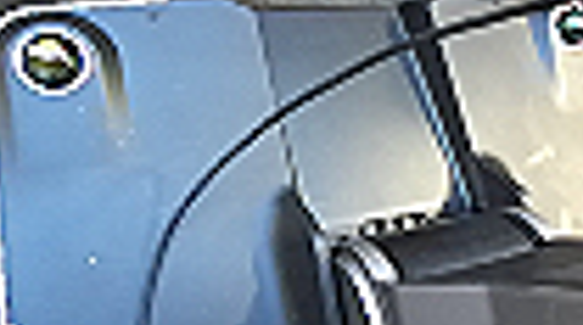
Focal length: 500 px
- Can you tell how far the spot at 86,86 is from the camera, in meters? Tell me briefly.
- Relative to the camera, the spot at 86,86 sits at a depth of 0.41 meters.
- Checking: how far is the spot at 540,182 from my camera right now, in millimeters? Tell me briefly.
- The camera sees the spot at 540,182 at a depth of 505 millimeters.
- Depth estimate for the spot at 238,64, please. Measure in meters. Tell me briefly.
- Measured from the camera, the spot at 238,64 is 0.45 meters away.
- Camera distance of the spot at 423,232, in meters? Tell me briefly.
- The spot at 423,232 lies at roughly 0.38 meters from the camera.
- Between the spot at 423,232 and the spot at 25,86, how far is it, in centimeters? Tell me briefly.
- Taking depth into account, the spot at 25,86 and the spot at 423,232 are 32 centimeters apart.
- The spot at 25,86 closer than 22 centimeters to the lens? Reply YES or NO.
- NO
